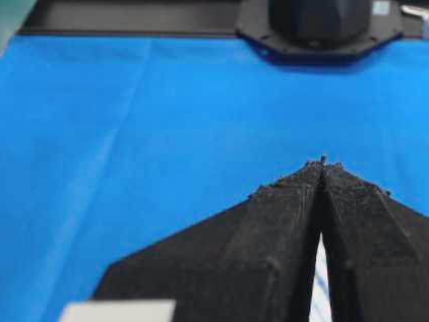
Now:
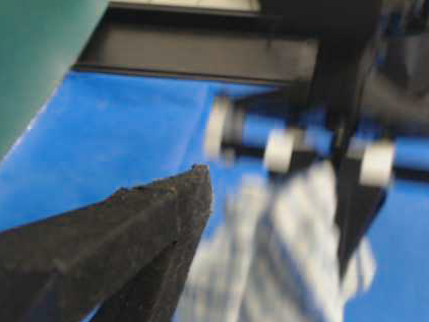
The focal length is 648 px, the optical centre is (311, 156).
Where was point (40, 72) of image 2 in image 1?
out of view
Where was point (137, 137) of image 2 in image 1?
[84, 88]
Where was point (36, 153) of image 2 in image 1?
out of view
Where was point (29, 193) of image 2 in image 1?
out of view
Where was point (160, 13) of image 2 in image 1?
out of view
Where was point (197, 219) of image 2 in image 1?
on the gripper
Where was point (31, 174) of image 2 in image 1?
out of view
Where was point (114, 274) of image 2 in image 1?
on the gripper
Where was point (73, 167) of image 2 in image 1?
[23, 115]
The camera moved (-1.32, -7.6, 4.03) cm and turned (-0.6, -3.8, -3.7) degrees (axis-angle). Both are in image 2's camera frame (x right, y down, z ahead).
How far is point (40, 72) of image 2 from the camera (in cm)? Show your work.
Match in image 1: out of view, so can't triangulate
Depth ≈ 71.5 cm
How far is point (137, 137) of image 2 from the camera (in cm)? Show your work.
Match in image 1: (84, 88)
Lens distortion: small
Without the rotation = (84, 88) rotated by (0.6, 3.8, 3.7) degrees = (136, 70)
Disparity in y = 70 - 137 = -67 px
Pixels from centre = 70 - 156 = -86 px
Depth = (focal length * move down - pixels from centre * move ahead) / disparity = (648 * (-7.6) - (-86) * 4.03) / (-67) = (-4924.8 - (-346.58)) / (-67) = -4578.22 / (-67) = 68.3 cm
